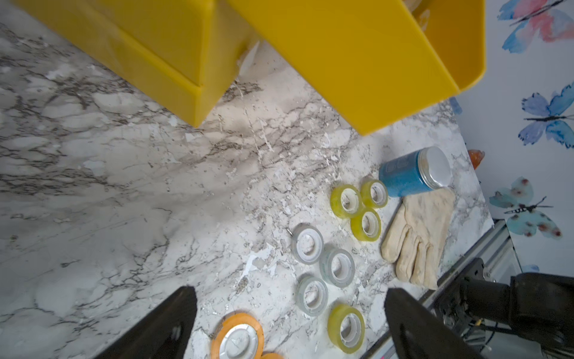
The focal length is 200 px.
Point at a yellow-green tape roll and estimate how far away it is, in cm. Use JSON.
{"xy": [345, 333], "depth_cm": 27.2}
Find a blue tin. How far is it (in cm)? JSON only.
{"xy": [415, 173], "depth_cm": 30.6}
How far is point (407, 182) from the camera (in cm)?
31.9
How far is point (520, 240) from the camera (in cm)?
54.8
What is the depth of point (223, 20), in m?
0.125
